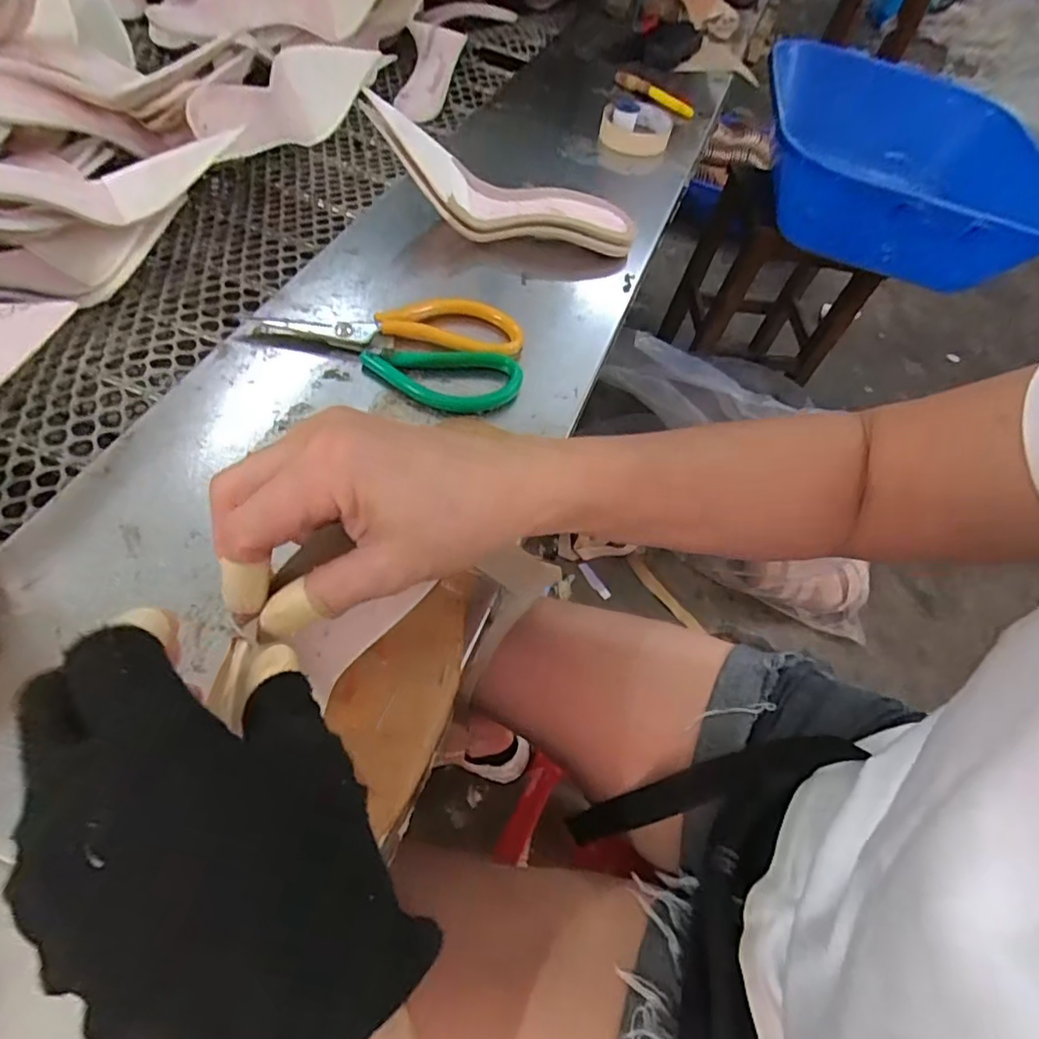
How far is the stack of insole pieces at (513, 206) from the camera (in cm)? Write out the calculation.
Edge pixels: (362, 110), (634, 238)
True size ≈ 24.0 cm
Size in pixels = sqrt((634 - 362)^2 + (238 - 110)^2) = 301 px
Focal length ≈ 590 px
Distance = focal length * true size / size in pixels = 590 * 24.0 / 301 = 47.0 cm
